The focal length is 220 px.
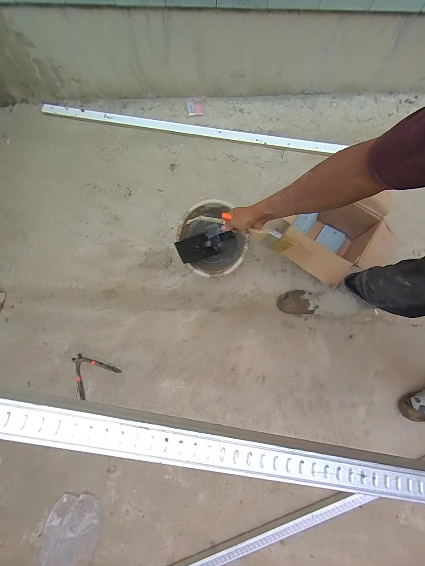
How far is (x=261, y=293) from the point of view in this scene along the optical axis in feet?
3.294

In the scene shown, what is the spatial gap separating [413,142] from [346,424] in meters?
0.965

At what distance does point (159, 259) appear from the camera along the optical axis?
1062 mm

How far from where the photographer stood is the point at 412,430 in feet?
2.843

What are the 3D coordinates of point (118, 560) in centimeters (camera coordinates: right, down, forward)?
(-35.4, 104.6, 83.6)

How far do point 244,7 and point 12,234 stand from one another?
55.59 inches

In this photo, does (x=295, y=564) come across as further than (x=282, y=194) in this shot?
Yes

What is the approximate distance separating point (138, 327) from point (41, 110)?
1304 millimetres

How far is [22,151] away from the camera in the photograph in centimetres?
121.0

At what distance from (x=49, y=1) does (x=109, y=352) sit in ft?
4.564

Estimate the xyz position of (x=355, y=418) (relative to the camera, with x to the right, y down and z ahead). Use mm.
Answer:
(559, 532, 870)

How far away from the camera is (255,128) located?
1192 mm

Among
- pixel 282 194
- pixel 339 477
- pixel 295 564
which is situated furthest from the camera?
pixel 295 564

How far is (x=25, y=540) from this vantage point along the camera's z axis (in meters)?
0.858

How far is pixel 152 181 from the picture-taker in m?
1.148

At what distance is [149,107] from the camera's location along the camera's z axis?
47.60 inches

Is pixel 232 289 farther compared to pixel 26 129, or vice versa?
pixel 26 129

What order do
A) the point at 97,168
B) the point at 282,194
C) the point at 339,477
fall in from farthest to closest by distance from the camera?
the point at 97,168, the point at 282,194, the point at 339,477

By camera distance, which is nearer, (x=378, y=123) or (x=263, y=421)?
(x=263, y=421)

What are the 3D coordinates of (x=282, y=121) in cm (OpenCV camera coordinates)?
(37.2, -85.6, 118.2)

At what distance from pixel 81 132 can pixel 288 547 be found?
2.064 metres

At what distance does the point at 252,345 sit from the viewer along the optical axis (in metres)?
0.966

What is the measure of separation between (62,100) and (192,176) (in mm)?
864
